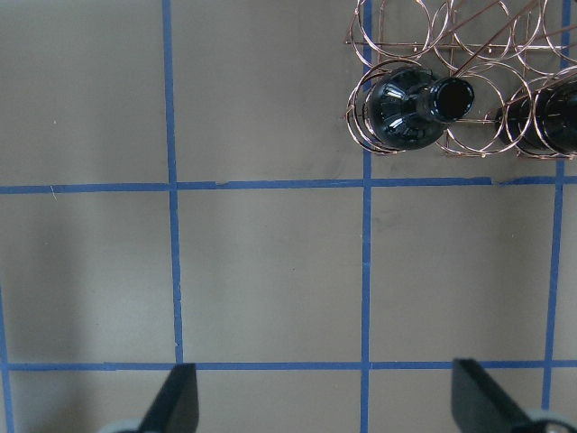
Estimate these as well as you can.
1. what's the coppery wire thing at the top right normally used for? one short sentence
It's a rack for holding and storing bottles.
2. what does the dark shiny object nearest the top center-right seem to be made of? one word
Glass
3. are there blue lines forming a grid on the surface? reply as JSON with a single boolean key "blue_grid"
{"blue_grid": true}
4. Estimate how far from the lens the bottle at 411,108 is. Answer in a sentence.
Judging by eye, the bottle at 411,108 is 329 mm from the camera.
